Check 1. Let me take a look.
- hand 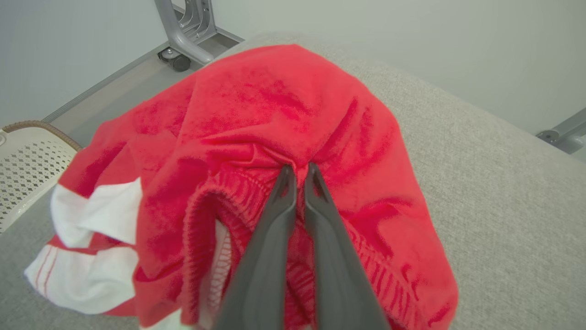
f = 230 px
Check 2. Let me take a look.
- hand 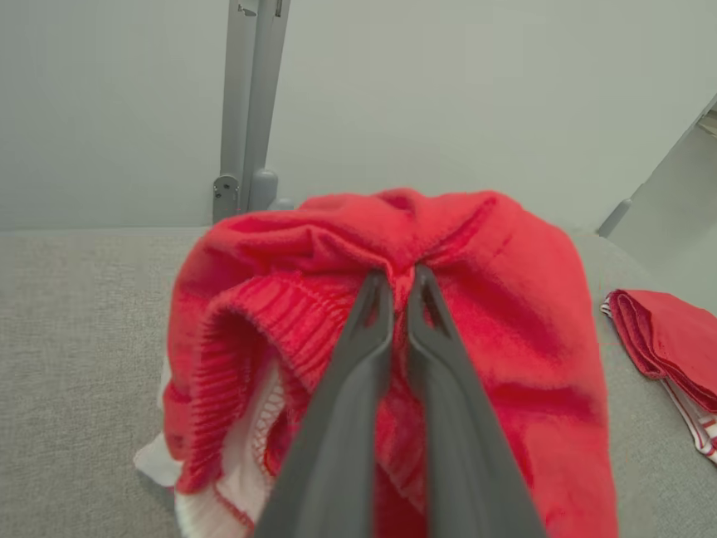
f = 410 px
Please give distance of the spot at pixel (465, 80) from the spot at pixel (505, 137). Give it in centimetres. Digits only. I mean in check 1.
33.3
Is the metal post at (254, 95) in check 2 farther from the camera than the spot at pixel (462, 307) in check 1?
yep
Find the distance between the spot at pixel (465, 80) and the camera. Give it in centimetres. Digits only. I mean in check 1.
48.7
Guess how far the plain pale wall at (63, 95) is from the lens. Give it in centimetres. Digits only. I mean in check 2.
48.1
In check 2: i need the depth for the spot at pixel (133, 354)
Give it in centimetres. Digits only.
25.2
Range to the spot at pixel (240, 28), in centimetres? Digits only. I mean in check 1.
71.9
